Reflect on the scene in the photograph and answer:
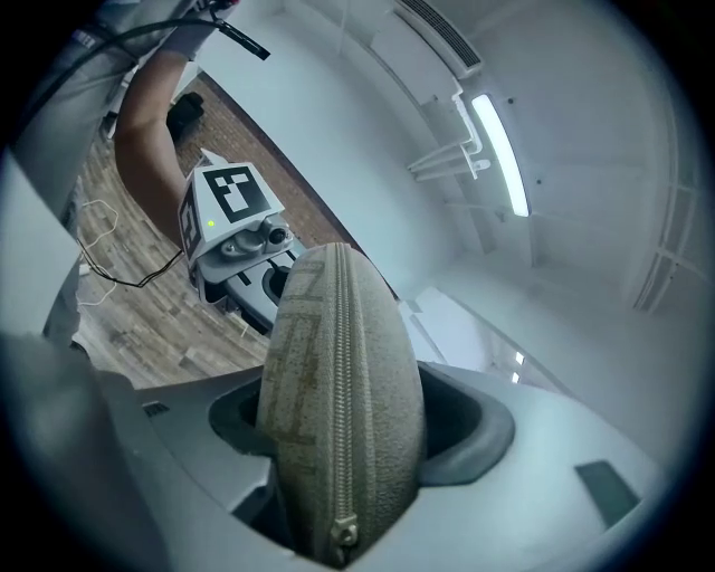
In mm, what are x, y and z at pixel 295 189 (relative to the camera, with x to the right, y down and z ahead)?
(-1004, -1523, 2605)

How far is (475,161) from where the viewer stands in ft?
4.70

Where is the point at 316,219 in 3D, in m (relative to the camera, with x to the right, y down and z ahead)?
(-0.667, -1.048, 2.871)

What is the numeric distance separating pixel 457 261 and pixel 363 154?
9.663ft

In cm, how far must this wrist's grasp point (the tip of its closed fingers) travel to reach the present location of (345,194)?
298.7

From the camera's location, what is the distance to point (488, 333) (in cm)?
491.1

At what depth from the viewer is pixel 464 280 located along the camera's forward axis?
3.02m

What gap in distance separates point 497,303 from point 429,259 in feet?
5.31

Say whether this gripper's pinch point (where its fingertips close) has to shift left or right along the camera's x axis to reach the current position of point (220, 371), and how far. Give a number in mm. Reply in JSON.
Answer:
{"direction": "left", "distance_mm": 1177}

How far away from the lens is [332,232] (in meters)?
3.02

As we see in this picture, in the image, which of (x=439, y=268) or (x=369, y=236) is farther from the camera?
(x=439, y=268)

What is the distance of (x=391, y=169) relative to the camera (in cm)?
262.8

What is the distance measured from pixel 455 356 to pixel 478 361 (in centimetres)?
189.8

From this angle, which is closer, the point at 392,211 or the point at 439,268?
the point at 392,211

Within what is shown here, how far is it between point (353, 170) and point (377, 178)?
42.7 centimetres

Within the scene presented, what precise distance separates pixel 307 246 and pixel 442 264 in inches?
115.19

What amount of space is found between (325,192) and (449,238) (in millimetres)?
2711

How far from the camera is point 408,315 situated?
3807 millimetres

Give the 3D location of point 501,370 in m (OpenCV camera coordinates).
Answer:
(6.541, 4.105, 5.528)

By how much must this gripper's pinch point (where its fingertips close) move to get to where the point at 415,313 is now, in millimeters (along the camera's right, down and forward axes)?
(1441, 774, 3697)

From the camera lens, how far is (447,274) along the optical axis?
345.7 centimetres

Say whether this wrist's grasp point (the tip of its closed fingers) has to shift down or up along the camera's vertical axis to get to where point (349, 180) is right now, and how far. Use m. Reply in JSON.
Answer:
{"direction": "up", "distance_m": 1.709}

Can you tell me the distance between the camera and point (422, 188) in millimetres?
2832

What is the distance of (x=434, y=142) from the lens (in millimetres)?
2089
